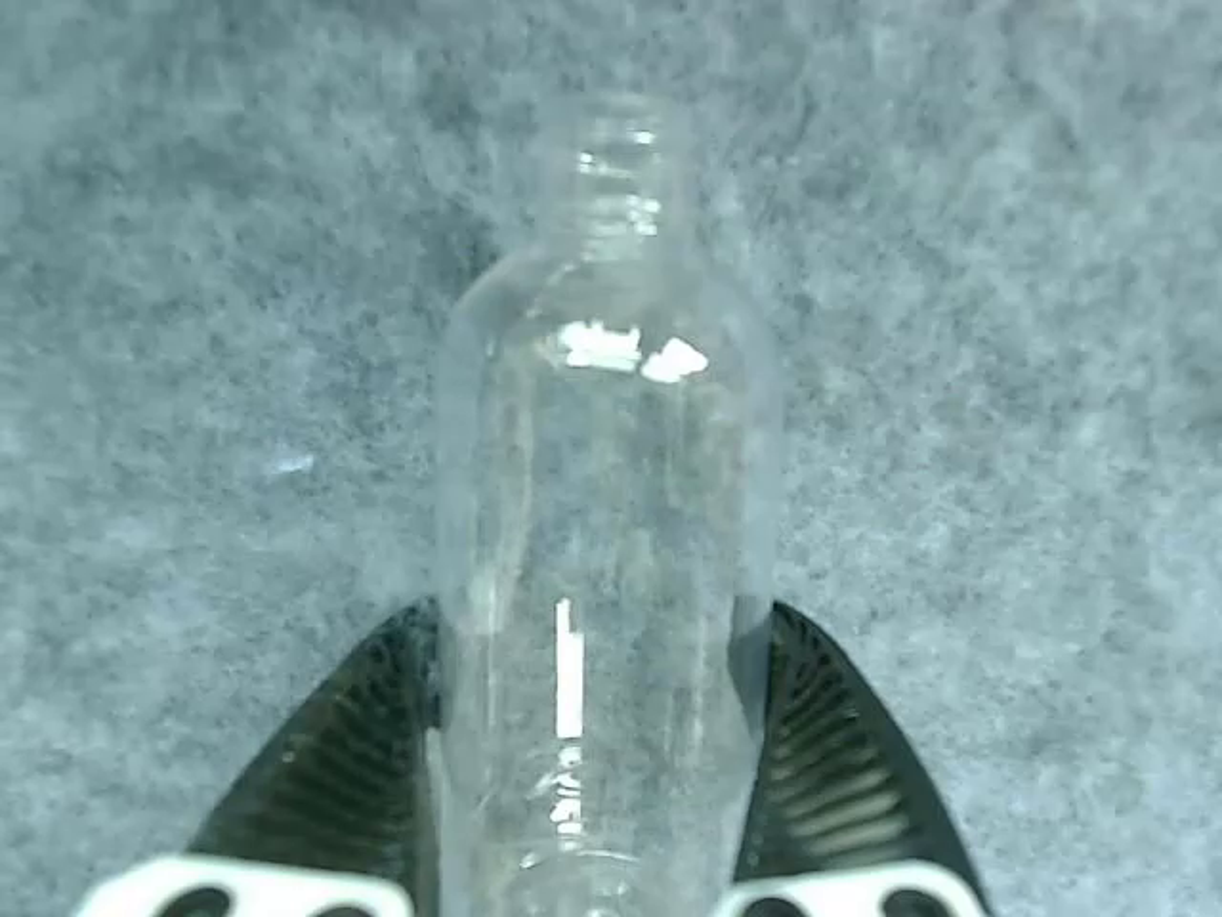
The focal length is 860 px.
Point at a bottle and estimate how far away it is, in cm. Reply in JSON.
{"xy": [608, 405], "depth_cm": 11.0}
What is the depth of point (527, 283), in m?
0.111
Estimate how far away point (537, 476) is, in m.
0.112
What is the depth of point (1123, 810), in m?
0.137
